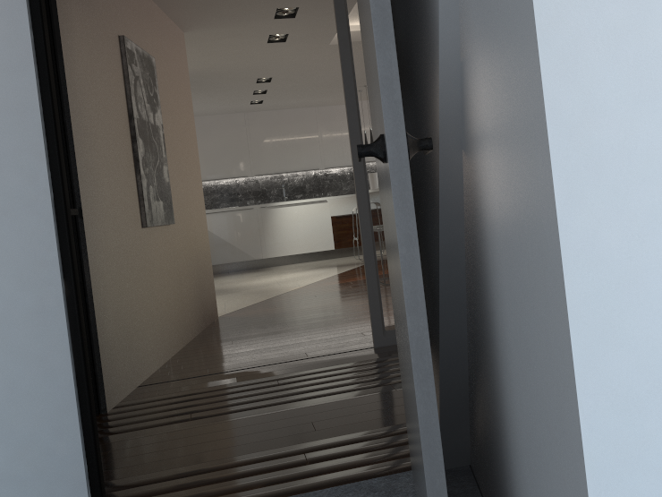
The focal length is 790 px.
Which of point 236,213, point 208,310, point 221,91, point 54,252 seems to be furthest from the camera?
point 236,213

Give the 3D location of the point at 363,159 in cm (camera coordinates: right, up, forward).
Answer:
(19, 52, 463)

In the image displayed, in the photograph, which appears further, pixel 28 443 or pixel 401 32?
pixel 28 443

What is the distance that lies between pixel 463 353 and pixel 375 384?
1.64 meters

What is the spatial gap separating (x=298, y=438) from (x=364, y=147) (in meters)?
1.75

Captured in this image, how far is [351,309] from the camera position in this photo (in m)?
6.50

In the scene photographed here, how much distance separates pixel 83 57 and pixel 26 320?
7.47ft

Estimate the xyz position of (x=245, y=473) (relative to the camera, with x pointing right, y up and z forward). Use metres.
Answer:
(-0.28, -0.75, 2.75)

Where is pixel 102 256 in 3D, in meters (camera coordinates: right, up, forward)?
(-1.13, -0.04, 4.16)

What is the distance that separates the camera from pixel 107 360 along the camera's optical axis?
407 cm

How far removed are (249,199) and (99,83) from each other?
8.84m

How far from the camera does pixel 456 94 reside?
166cm

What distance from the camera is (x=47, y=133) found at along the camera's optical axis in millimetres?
2306

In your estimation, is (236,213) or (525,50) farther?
(236,213)

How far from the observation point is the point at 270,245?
12.7m

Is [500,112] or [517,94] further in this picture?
[500,112]

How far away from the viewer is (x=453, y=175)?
1.79 metres

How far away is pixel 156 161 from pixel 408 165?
13.4 feet

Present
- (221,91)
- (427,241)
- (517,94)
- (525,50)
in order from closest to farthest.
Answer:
1. (525,50)
2. (517,94)
3. (427,241)
4. (221,91)

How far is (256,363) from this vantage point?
472 cm

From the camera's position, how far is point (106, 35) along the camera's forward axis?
4641mm

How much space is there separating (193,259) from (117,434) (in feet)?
9.62

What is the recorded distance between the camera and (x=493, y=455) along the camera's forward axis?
1.86 m
